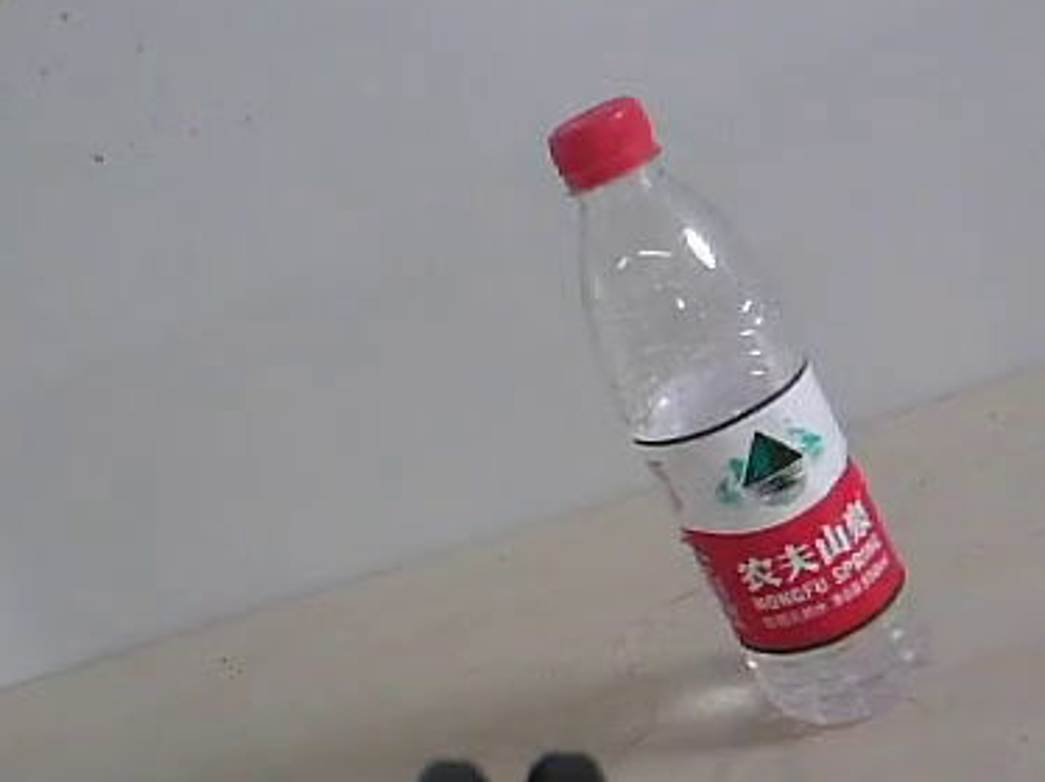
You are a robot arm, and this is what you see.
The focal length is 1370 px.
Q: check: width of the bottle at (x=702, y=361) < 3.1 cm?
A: no
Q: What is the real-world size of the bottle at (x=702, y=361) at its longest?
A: 22.7 cm, roughly.
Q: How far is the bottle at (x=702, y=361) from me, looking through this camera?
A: 44.0 cm from the camera.
